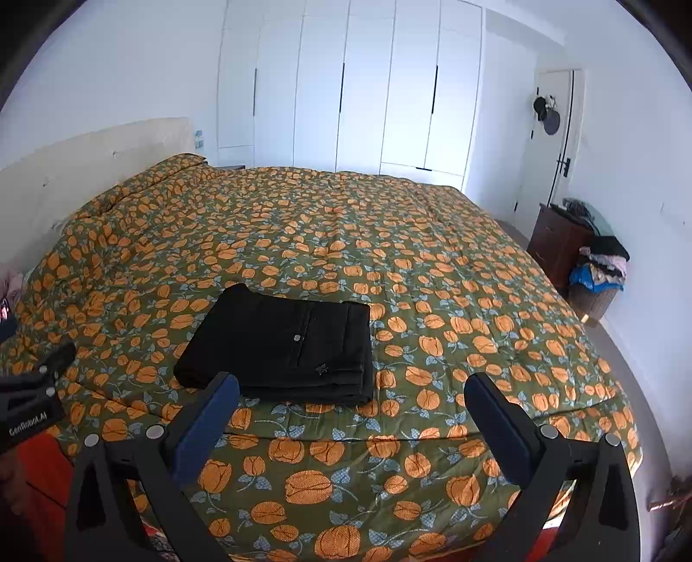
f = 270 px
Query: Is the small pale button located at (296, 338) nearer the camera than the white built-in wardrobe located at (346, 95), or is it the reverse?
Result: the small pale button
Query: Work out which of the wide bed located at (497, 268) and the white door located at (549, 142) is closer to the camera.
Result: the wide bed
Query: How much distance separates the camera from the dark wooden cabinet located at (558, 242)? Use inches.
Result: 58.0 in
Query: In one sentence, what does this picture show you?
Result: It shows a folded black garment on a bed with a green and orange patterned cover, in a bedroom with white wardrobes along the far wall.
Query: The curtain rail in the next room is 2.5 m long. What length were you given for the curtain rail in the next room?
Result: 2.5 m
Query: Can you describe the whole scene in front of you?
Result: I'm looking across a bed in a white-walled bedroom, with a folded black garment lying on a green cover patterned in orange and blue-grey. White wardrobes line the far wall, and a door with hats hanging on it stands at the back right. Along the right wall are a dark wooden cabinet and a basket piled with clothes, and two dark gripper fingers reach in from the bottom.
